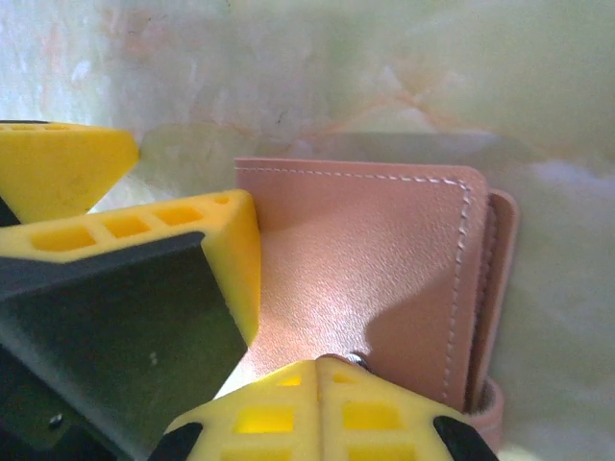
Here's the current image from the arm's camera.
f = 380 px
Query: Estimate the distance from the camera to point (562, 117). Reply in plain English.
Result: The image puts point (562, 117) at a depth of 7 centimeters.
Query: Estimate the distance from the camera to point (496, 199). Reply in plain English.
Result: The image puts point (496, 199) at a depth of 8 centimeters.
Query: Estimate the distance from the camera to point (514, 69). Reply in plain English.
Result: The image puts point (514, 69) at a depth of 7 centimeters.
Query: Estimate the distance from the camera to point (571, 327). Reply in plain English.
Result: The image puts point (571, 327) at a depth of 7 centimeters.
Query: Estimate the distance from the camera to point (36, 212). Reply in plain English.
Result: The image puts point (36, 212) at a depth of 16 centimeters.
